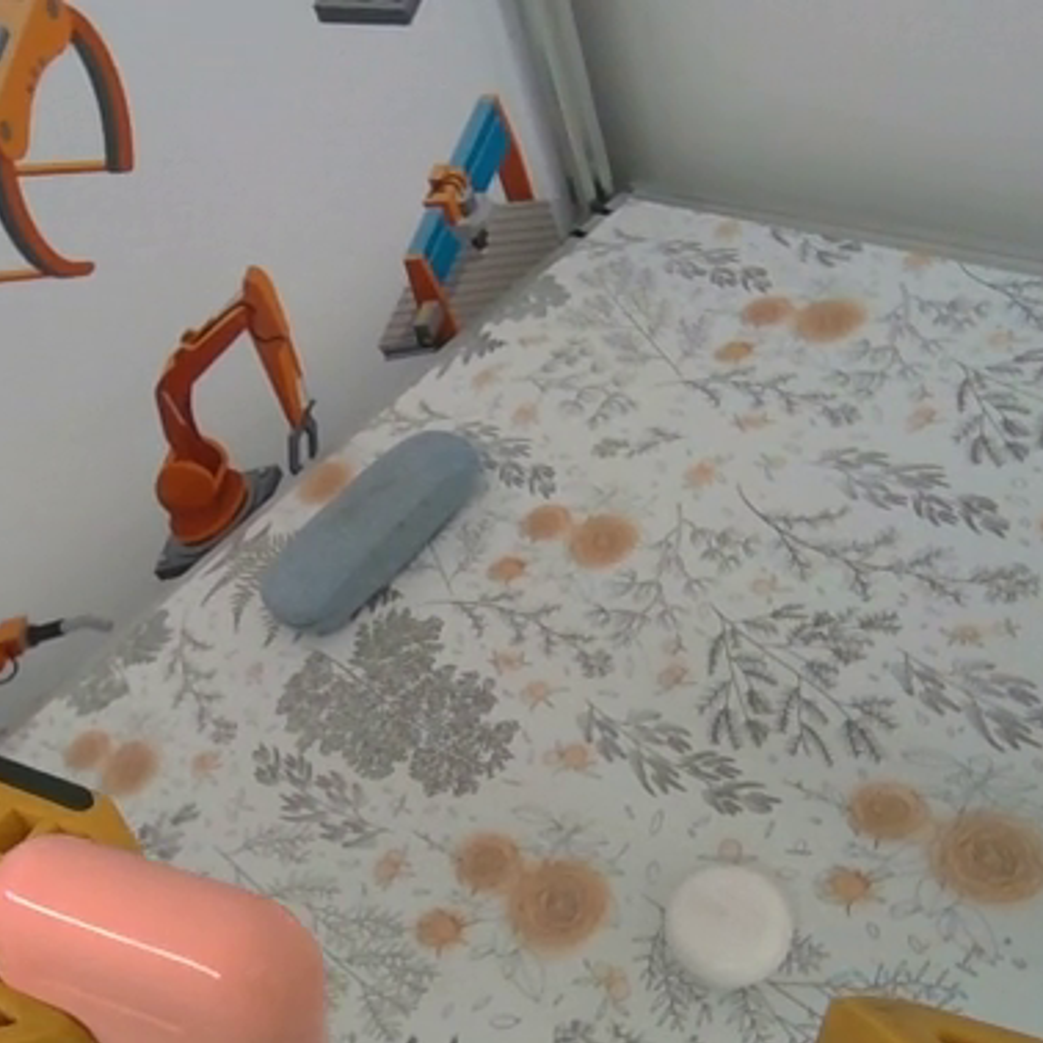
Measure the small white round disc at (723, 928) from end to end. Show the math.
True size ≈ 4.8 cm
Endpoints: (666, 928), (793, 928)
Apparent size = 793 - 666 = 127 px
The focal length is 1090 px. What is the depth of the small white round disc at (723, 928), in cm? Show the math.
Distance from the camera = focal length · true size / apparent size = 1090 · 4.8 / 127 = 41.2 cm
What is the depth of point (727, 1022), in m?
0.424
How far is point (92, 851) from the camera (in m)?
0.177
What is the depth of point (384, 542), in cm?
64.2
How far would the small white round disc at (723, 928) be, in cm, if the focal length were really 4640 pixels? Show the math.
Distance from the camera = focal length · true size / apparent size = 4640 · 4.8 / 127 = 175.4 cm
